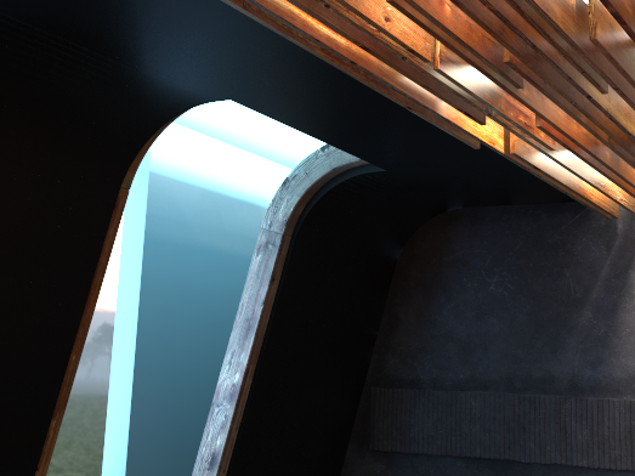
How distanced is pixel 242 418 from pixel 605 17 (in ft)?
12.9

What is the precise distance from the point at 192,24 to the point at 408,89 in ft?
3.31

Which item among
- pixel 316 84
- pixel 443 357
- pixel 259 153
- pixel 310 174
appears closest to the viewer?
pixel 316 84

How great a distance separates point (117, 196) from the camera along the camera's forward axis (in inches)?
211

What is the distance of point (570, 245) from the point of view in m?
7.59

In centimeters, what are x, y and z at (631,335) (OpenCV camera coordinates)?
(209, 64, 732)

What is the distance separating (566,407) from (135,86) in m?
4.05

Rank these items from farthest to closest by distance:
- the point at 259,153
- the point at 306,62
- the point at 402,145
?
1. the point at 259,153
2. the point at 402,145
3. the point at 306,62

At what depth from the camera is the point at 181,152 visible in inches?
310

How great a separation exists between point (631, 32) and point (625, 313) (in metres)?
4.08

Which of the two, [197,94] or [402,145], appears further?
[402,145]

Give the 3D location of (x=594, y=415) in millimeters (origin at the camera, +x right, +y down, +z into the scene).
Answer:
(1835, 1165, 7349)

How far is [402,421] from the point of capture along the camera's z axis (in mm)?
8001

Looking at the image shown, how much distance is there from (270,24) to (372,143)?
91.3 inches

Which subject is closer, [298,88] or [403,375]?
[298,88]

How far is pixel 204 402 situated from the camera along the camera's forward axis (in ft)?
26.4

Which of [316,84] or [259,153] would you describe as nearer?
[316,84]

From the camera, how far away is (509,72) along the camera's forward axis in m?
4.16

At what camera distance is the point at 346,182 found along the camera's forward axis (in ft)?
22.4

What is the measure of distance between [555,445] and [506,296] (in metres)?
1.05

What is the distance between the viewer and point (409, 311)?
8.12 meters

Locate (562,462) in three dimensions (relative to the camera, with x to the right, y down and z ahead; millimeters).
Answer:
(1631, 1476, 7410)

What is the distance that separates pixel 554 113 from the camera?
193 inches
